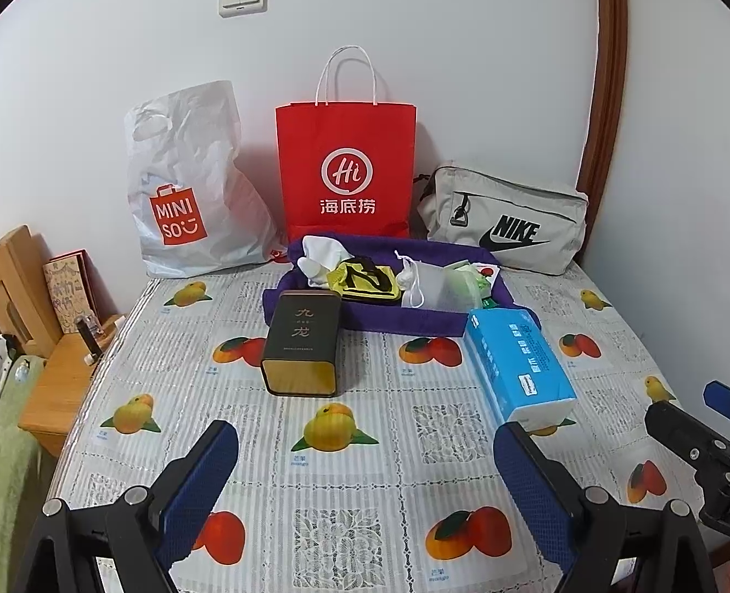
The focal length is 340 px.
the drawstring bag seen at column 427, row 285 range from camera (centimetres) ... 47
camera range gap the yellow-black pouch seen at column 366, row 280 over the tissue pack seen at column 520, row 368 (centimetres) ... 16
the purple cloth seen at column 372, row 318 vs the spot at column 597, row 474 nearer ... spot at column 597, row 474
